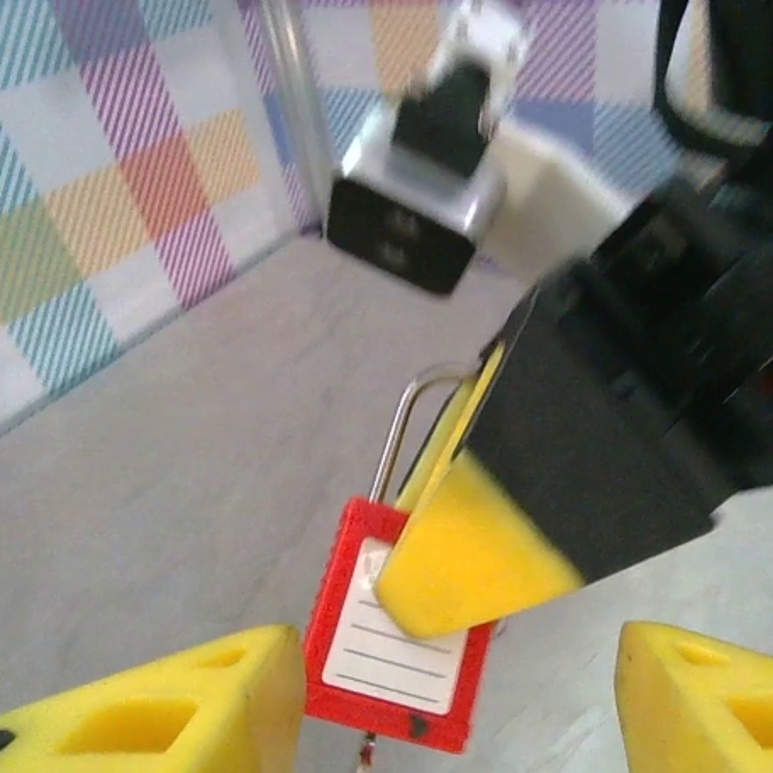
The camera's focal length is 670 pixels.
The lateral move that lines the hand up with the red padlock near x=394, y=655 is thirteen millimetres to the left.
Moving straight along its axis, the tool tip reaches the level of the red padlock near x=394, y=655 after thirty-three millimetres.
